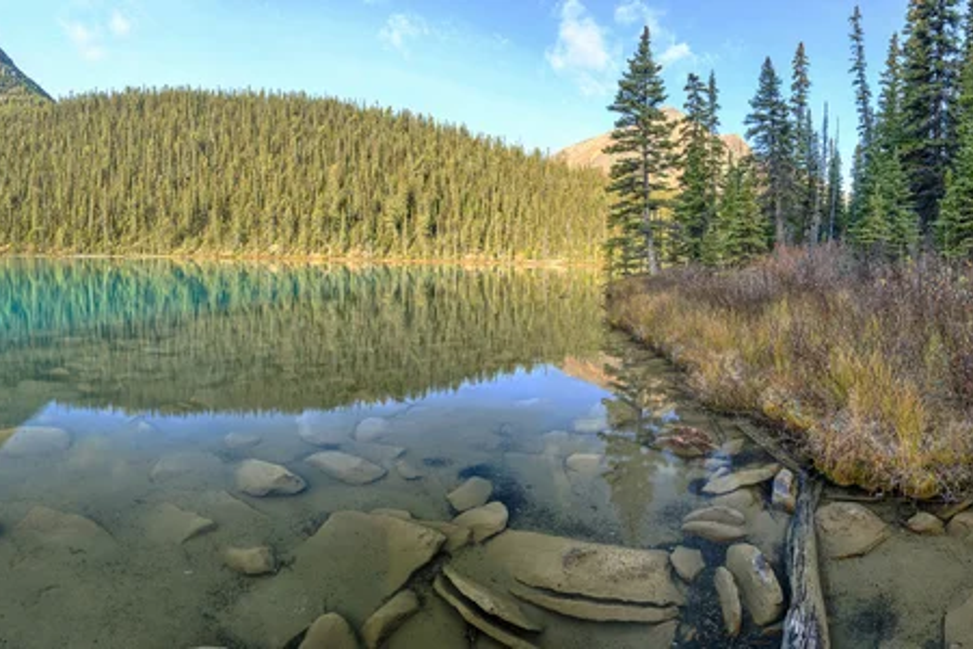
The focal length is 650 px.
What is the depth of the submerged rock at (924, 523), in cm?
609.0
